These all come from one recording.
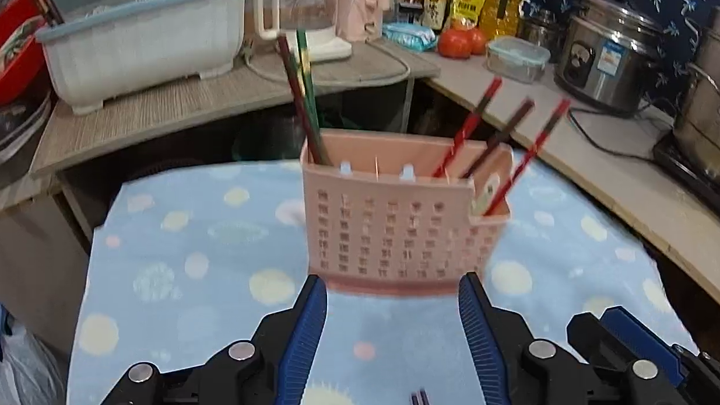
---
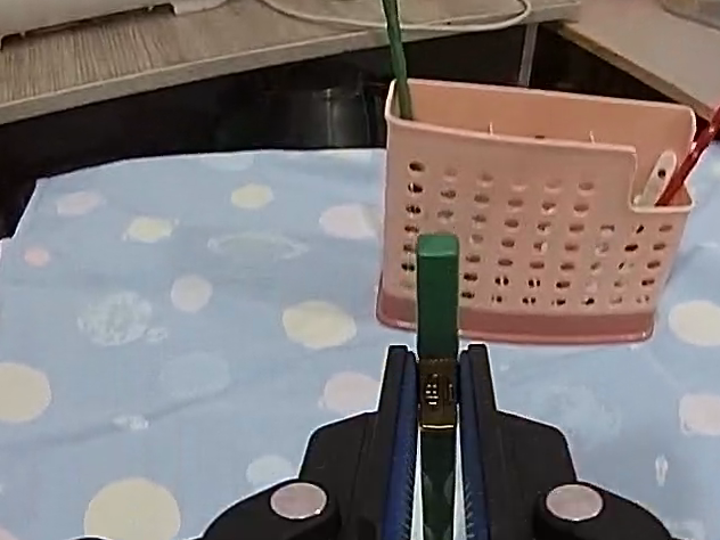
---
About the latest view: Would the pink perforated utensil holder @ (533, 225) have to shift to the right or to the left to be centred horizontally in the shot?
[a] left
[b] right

a

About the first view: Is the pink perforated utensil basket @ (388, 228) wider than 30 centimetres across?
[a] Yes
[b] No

b

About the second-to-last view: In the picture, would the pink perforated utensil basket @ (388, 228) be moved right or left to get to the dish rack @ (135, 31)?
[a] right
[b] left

b

